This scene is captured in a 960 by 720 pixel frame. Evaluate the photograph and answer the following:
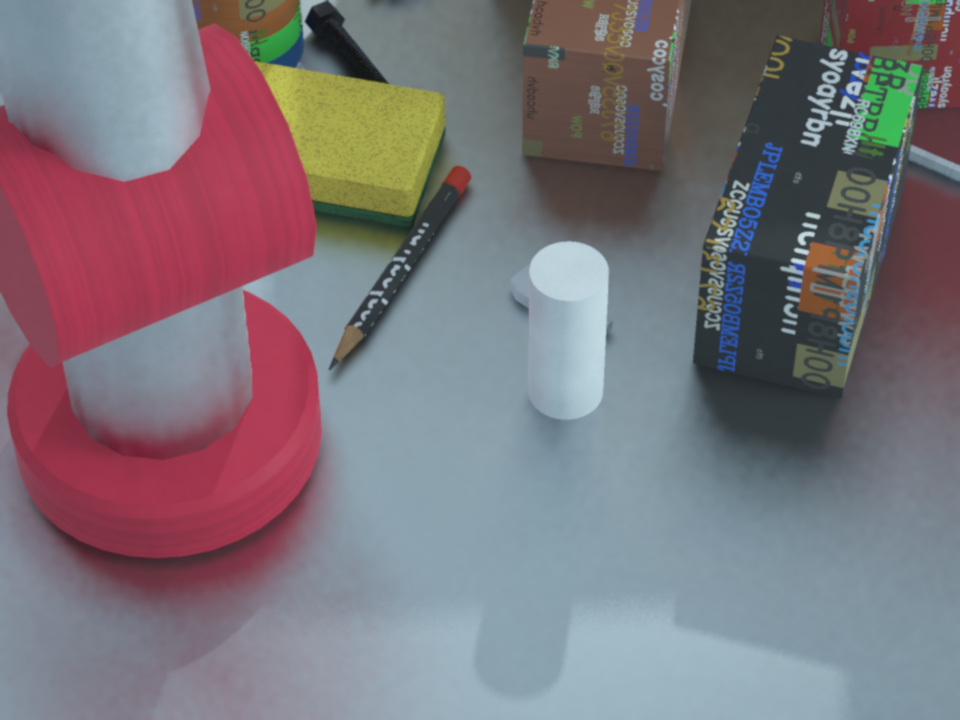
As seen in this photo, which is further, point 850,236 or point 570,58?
point 570,58

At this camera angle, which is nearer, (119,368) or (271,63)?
(119,368)

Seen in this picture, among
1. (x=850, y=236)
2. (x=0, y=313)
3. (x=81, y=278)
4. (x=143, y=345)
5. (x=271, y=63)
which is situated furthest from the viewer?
(x=271, y=63)

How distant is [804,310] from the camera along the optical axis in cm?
112.0

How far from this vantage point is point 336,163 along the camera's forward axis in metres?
1.210

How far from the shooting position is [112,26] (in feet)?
3.073

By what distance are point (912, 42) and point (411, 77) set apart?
23.8cm

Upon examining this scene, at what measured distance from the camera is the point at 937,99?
49.73 inches

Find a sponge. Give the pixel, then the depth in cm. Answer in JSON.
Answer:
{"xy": [361, 141], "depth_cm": 121.9}

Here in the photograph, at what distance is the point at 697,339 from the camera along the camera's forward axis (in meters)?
1.155

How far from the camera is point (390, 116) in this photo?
4.032ft

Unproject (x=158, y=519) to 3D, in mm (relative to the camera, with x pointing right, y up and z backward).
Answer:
(-130, -64, -1079)

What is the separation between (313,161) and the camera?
121.1 cm

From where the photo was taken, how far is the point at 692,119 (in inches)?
49.79

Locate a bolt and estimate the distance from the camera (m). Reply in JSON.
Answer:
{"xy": [341, 40], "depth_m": 1.283}

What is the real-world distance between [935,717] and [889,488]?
4.45 inches

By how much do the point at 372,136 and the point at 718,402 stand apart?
0.673 ft

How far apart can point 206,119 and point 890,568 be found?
340mm

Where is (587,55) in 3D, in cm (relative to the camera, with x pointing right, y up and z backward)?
(4.8, 13.6, -119.3)
